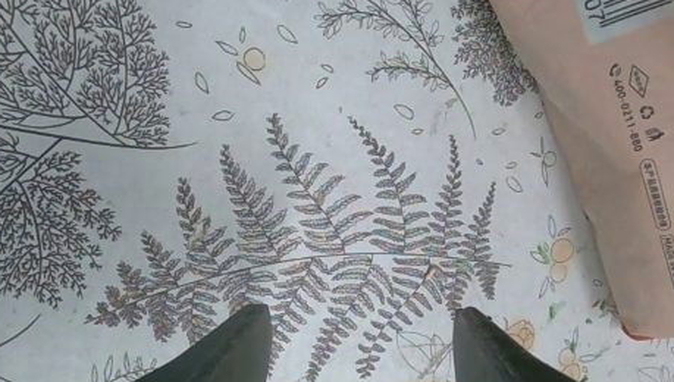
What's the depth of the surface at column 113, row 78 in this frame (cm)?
Approximately 19.8 cm

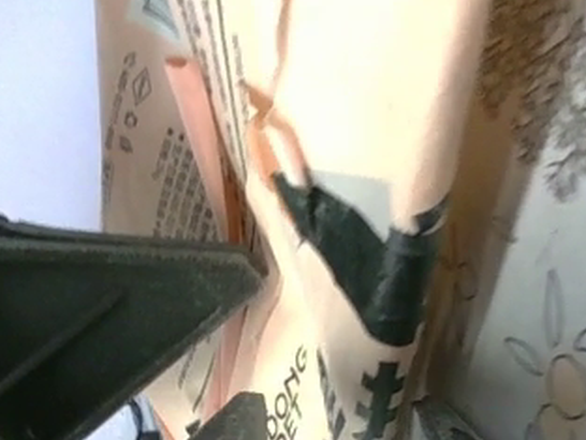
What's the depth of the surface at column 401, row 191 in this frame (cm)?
Approximately 12.0 cm

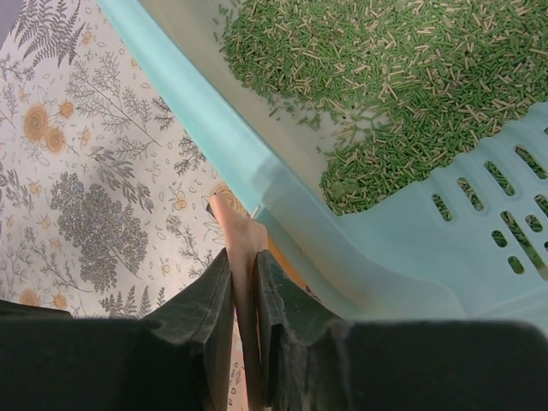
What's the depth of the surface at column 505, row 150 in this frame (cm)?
Approximately 17.3 cm

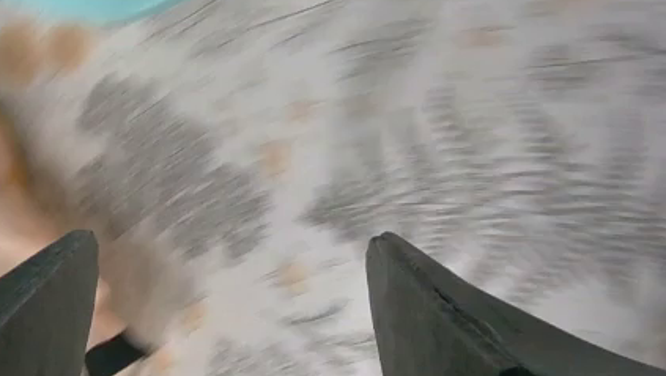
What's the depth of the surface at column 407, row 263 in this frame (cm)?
Approximately 12.2 cm

